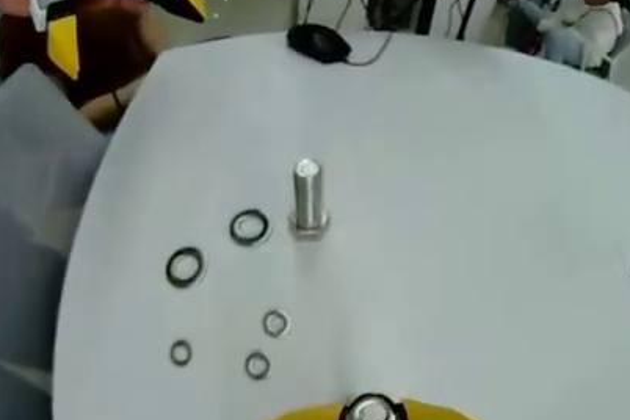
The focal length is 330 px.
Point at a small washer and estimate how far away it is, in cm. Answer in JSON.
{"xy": [243, 229], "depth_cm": 26.0}
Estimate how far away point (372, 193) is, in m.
0.29
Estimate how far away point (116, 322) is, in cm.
21.0
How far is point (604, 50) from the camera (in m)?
1.25
